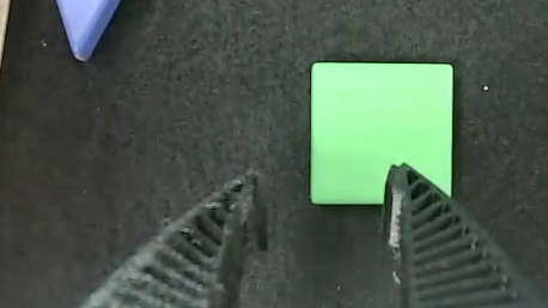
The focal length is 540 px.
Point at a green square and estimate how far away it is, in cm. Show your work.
Location: (381, 116)
Edges: (311, 133), (451, 133)
Size in the image = 451 - 311 = 140 px
True size ~ 3.5 cm
Distance from the camera = focal length * true size / size in the image = 540 * 3.5 / 140 = 13.5 cm
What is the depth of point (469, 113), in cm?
14.4
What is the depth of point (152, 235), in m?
0.143
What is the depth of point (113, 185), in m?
0.143
